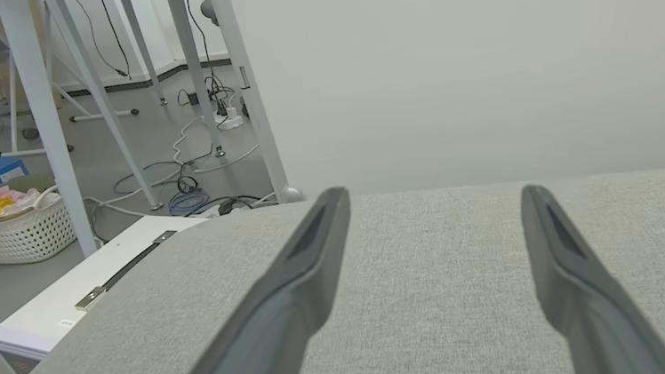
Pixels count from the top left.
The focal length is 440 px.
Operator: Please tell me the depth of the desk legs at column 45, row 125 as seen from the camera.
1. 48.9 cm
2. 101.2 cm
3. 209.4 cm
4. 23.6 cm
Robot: 2.
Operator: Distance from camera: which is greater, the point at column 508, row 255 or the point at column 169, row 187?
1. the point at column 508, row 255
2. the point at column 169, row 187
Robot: 2.
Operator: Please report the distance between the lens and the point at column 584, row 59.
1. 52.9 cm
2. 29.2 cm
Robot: 1.
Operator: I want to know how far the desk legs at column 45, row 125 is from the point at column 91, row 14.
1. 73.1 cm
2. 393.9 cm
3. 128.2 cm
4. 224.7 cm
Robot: 4.
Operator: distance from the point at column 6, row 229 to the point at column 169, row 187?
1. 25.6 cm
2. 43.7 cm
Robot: 2.
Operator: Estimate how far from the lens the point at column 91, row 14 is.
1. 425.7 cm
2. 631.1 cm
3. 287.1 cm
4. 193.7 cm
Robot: 3.
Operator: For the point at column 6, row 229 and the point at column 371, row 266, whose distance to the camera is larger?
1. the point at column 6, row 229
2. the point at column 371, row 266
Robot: 1.
